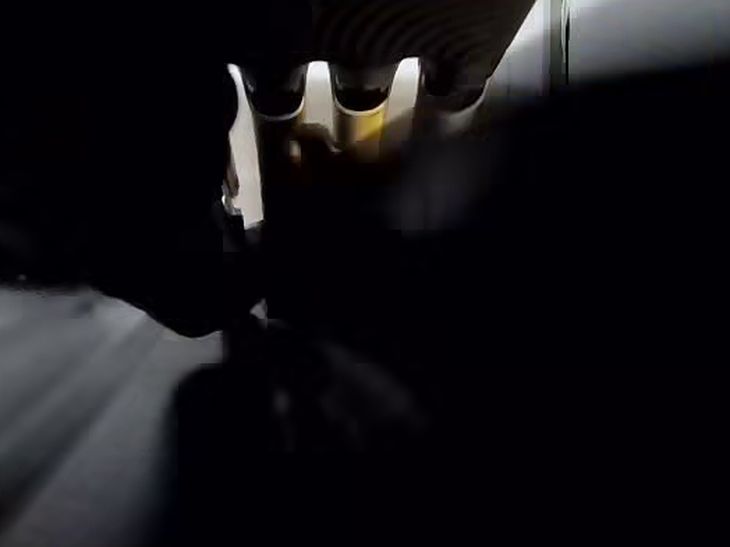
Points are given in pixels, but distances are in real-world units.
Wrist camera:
The spot at (7,536) and the spot at (9,503): distance?
Answer: 0.7 centimetres.
Need to know if the spot at (7,536) is further from the camera than the spot at (488,66).
A) No
B) Yes
Answer: A
Need depth of the spot at (9,503) from the camera.
A) 7.9 centimetres
B) 1.8 centimetres
C) 16.3 centimetres
D) 3.8 centimetres
Answer: A
Compute the depth of the spot at (63,414) in camera coordinates.
A) 15.6 centimetres
B) 9.7 centimetres
Answer: B
Roughly how far is the spot at (488,66) from the spot at (63,414) in the actual scene?
A) 27.1 centimetres
B) 12.4 centimetres
Answer: B
Find the depth of the spot at (202,347).
A) 23.9 centimetres
B) 86.1 centimetres
C) 45.4 centimetres
D) 12.6 centimetres
Answer: D
the depth at the spot at (213,213)?
A) 10.0 centimetres
B) 6.2 centimetres
Answer: A
